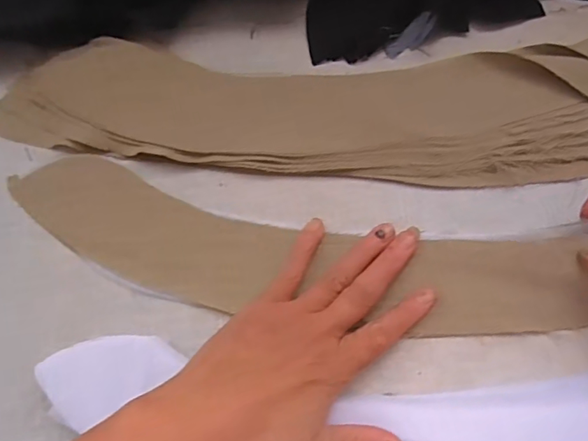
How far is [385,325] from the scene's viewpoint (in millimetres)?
293

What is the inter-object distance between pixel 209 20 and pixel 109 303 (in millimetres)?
200

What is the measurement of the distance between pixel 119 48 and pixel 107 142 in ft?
0.220

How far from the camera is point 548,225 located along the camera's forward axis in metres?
0.310

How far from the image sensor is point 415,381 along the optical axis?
11.83 inches

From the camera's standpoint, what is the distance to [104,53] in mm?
360

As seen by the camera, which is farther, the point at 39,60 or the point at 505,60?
the point at 39,60

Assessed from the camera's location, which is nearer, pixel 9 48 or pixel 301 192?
pixel 301 192

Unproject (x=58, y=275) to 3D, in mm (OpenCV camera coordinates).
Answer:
(-140, 33, 342)

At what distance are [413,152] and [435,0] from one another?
112 millimetres

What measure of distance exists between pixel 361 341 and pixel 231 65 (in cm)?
20.8

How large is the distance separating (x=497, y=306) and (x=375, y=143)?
12.7 centimetres

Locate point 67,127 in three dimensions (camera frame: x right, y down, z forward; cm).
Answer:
(-14.1, -6.0, 35.3)

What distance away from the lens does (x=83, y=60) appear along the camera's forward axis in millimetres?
362

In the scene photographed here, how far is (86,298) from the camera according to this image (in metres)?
0.336

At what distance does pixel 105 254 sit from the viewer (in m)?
0.340

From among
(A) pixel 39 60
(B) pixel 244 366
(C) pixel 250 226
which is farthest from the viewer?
(A) pixel 39 60

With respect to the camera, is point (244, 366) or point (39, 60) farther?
point (39, 60)

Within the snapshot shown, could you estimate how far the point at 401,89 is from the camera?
33.4 centimetres

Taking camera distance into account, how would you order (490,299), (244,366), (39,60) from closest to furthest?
(244,366) → (490,299) → (39,60)

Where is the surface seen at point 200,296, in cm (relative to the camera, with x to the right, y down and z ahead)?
(-5.4, 4.5, 32.5)

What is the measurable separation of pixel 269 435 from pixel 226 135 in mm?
178

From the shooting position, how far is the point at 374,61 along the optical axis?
1.143ft
